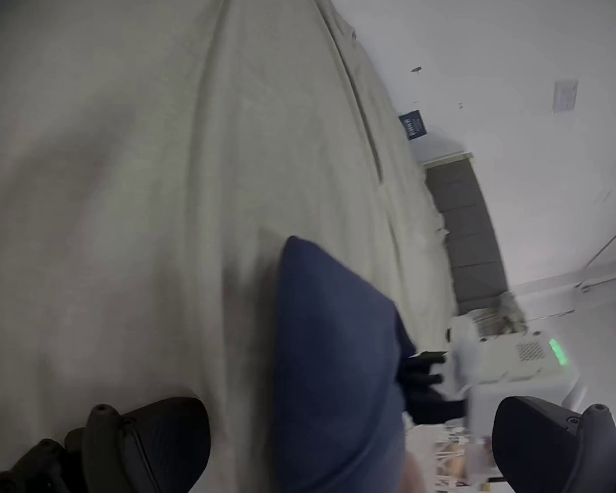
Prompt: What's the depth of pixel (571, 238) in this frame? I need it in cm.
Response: Pixel (571, 238) sits about 191.1 centimeters away.

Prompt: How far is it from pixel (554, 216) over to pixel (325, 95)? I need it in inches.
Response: Somewhere around 105.2 inches.

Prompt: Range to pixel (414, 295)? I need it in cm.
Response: That's 43.9 centimeters.

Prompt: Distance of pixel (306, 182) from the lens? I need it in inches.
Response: Its depth is about 7.2 inches.

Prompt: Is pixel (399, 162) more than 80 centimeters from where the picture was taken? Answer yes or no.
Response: no

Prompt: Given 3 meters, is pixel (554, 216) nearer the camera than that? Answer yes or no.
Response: yes

